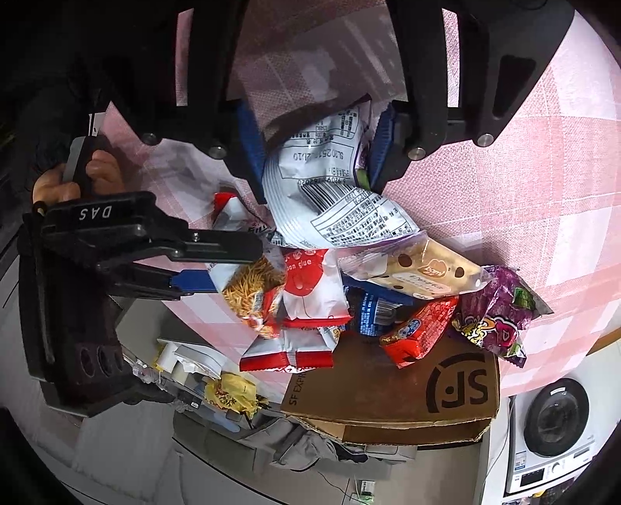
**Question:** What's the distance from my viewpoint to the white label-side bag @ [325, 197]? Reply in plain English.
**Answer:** I'd say 10.2 centimetres.

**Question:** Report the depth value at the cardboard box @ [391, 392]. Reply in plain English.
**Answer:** The camera is 21.2 centimetres from the cardboard box @ [391, 392].

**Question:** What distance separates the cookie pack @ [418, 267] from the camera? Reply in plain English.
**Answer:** It's 15.5 centimetres away.

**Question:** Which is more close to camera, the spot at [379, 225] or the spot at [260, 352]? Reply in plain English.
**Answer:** The spot at [379, 225], it seems.

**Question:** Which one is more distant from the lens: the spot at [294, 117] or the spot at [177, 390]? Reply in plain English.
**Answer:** That's the spot at [177, 390].

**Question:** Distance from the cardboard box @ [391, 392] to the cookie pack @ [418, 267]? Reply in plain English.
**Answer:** Somewhere around 14.2 centimetres.

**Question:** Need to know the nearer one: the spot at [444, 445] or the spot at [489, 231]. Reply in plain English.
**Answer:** The spot at [489, 231] is the nearer one.

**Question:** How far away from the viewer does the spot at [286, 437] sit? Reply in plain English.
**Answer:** Depth: 180.4 centimetres.

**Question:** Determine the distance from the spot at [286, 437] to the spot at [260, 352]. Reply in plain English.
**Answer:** 222.4 centimetres

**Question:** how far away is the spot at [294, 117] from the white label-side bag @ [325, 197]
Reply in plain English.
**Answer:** Just about 9.3 centimetres.

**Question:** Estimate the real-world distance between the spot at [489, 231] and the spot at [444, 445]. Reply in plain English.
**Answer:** It's about 243.5 centimetres.

